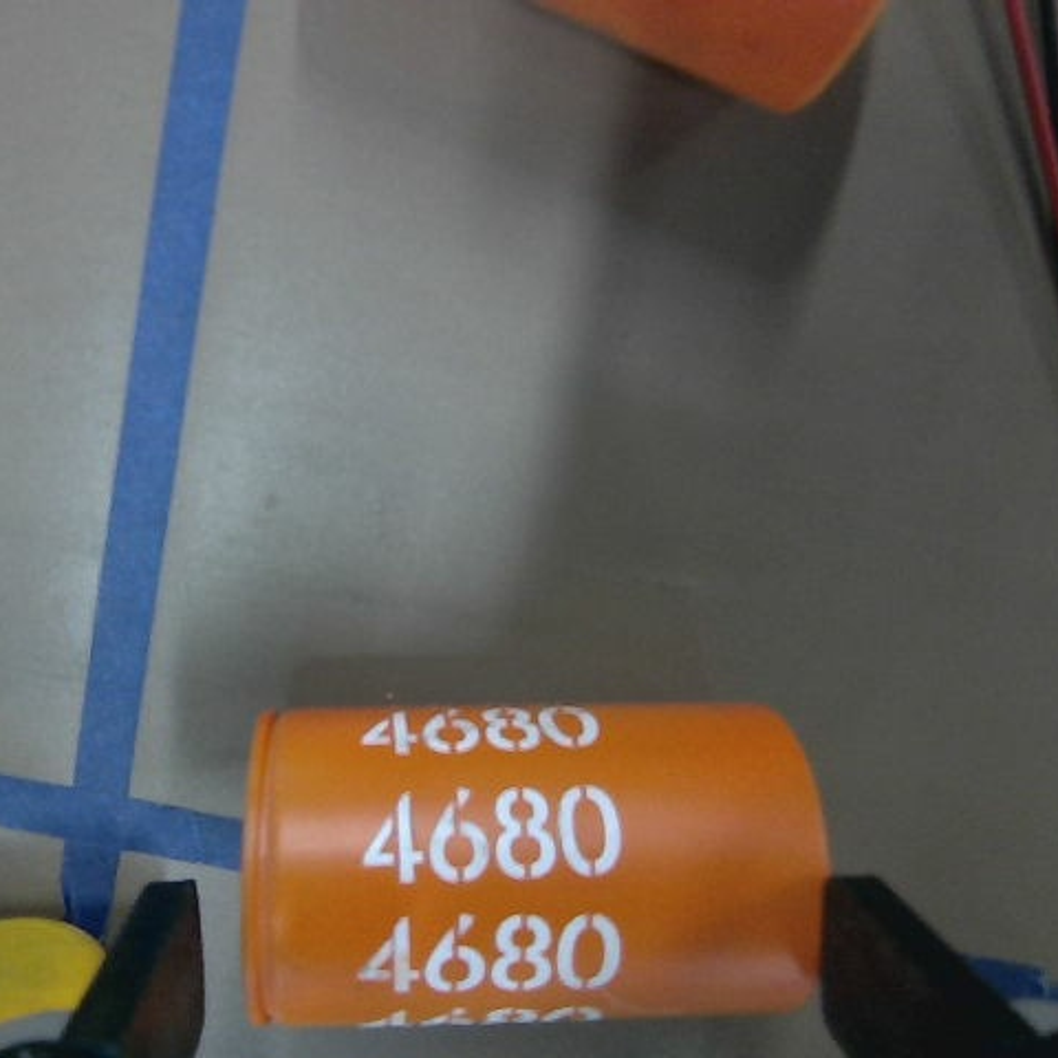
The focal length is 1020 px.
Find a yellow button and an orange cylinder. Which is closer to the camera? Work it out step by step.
Yellow button: at (3, 970), depth ≈ 16.9 cm
Orange cylinder: at (472, 865), depth ≈ 13.5 cm
Comparison: 13.5 < 16.9
Closer to the camera: orange cylinder
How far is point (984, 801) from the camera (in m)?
0.18
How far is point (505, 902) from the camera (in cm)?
13.5
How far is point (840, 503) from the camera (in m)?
0.17
